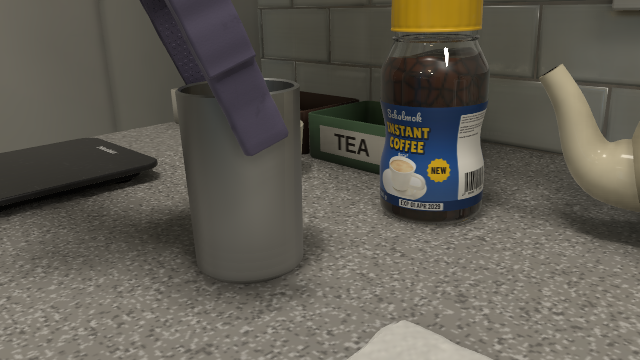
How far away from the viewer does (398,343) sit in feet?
0.872

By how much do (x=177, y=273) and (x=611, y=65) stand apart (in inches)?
17.33

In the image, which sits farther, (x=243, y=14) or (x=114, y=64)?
(x=114, y=64)

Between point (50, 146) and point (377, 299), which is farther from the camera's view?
point (50, 146)

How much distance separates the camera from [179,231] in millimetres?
422

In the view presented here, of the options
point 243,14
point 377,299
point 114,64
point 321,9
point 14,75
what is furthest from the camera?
point 114,64

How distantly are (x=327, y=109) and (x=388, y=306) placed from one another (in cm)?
33.7

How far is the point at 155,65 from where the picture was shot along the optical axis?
1171 mm

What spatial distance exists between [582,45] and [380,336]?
0.411m

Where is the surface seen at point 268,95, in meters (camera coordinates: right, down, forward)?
(-0.025, -0.041, 0.271)

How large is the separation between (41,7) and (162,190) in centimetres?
91.8

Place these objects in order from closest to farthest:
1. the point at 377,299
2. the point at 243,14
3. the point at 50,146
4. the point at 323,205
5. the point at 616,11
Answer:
the point at 377,299
the point at 323,205
the point at 616,11
the point at 50,146
the point at 243,14

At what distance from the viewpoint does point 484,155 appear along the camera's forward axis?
1.960 feet

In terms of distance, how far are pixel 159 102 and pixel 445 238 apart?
3.064ft

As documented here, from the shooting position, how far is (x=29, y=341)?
28.8 cm

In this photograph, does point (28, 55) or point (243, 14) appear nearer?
point (243, 14)

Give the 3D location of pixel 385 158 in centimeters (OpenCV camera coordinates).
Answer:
(5.0, -1.7, 42.8)

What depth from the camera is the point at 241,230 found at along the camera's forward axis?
0.325 metres

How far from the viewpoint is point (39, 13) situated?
3.974ft

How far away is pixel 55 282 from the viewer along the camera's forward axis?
1.146ft

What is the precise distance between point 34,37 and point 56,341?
3.669 feet

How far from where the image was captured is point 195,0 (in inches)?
9.52

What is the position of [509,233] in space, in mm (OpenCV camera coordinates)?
(136, 38, 400)
